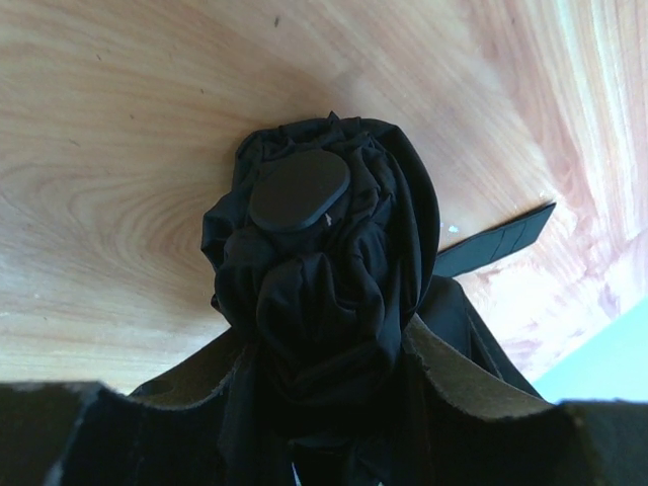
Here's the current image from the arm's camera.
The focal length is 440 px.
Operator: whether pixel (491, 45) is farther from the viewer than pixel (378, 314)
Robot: yes
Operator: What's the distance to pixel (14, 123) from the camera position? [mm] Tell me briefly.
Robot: Relative to the camera, pixel (14, 123) sits at a depth of 81 mm.
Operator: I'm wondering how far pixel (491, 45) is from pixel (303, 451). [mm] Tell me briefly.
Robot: From pixel (303, 451) to pixel (491, 45) it is 123 mm.
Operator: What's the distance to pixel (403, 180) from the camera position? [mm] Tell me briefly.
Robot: The camera sees pixel (403, 180) at a depth of 109 mm.
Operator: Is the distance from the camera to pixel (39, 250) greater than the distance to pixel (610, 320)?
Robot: no
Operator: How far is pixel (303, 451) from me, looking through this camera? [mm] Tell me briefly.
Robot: Measured from the camera, pixel (303, 451) is 114 mm away.
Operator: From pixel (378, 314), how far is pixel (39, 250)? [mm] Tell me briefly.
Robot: Pixel (39, 250) lies at a distance from pixel (378, 314) of about 79 mm.
